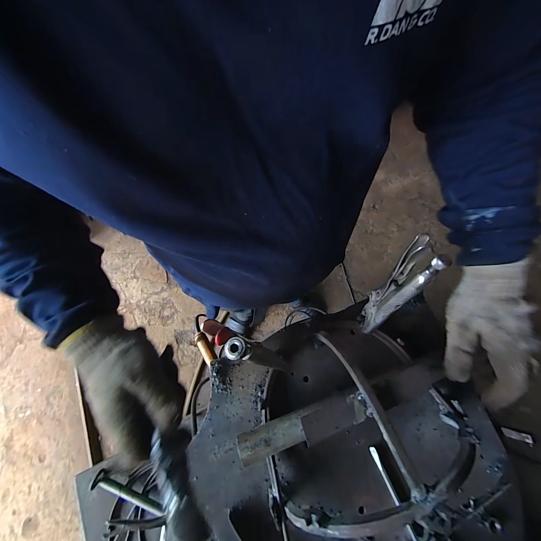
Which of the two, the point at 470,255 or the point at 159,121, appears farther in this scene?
the point at 470,255

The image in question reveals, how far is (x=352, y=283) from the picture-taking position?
1.284m

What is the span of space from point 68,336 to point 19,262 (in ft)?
0.272

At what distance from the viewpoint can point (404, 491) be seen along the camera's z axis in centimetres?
32.1

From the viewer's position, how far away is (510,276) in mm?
266

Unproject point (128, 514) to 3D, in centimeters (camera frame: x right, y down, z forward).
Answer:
(-30.2, 52.1, 54.0)

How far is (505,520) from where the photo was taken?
1.093 ft

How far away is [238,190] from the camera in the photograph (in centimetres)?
20.8

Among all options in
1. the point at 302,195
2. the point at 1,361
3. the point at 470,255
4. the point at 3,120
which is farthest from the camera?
the point at 1,361

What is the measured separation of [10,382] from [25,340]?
0.180 metres

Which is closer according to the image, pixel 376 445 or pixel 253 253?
pixel 253 253

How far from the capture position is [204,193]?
19.5cm

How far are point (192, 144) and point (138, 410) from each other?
0.753ft

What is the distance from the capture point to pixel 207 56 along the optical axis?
0.137 metres

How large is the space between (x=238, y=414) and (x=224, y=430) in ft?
0.079

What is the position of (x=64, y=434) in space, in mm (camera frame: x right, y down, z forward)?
(-845, 673, 1038)

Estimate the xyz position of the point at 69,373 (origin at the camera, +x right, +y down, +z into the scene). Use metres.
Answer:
(-0.898, 0.460, 1.130)

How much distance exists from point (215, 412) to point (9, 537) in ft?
4.552

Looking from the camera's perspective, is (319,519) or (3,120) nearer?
(3,120)

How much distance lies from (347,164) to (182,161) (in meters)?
0.149

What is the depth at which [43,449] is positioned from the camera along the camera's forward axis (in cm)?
102.7

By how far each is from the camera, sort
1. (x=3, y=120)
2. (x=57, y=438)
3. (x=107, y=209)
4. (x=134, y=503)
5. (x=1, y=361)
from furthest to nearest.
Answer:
(x=1, y=361) > (x=57, y=438) > (x=134, y=503) > (x=107, y=209) > (x=3, y=120)

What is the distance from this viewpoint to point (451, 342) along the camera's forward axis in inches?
11.46
